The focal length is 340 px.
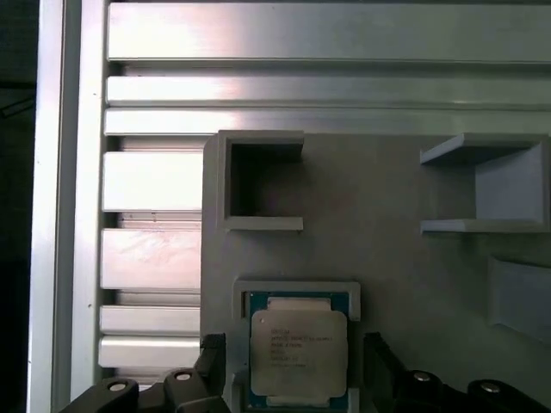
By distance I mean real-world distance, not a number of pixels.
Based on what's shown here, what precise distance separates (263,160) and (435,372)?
13.2 cm

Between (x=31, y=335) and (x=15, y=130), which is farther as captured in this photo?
(x=15, y=130)

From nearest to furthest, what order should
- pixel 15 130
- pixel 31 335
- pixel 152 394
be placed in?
pixel 152 394 → pixel 31 335 → pixel 15 130

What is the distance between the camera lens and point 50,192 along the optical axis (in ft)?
0.576

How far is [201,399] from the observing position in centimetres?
9.2

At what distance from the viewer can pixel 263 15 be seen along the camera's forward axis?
0.178 meters

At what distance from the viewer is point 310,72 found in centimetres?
17.8

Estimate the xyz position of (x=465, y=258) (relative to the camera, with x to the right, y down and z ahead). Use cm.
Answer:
(9.4, 2.4, 16.6)

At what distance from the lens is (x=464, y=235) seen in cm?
16.6

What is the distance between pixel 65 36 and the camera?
0.587 ft

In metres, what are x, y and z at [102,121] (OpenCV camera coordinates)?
(-0.090, -0.047, 0.179)

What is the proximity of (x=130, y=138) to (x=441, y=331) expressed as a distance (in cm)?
18.5

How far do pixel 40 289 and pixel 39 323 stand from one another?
1.7 cm

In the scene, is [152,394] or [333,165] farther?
[333,165]

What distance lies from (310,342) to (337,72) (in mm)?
134

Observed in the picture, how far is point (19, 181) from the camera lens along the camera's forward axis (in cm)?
104.8

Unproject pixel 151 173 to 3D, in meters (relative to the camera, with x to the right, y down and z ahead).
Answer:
(-0.063, -0.019, 0.177)

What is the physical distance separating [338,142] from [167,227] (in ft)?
0.320

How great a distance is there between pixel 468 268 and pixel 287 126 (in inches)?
4.50

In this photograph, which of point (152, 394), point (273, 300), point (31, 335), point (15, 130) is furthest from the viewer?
point (15, 130)

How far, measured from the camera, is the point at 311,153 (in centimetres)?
16.9

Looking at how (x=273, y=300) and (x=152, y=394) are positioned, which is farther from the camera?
(x=273, y=300)

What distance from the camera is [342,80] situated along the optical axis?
0.582ft
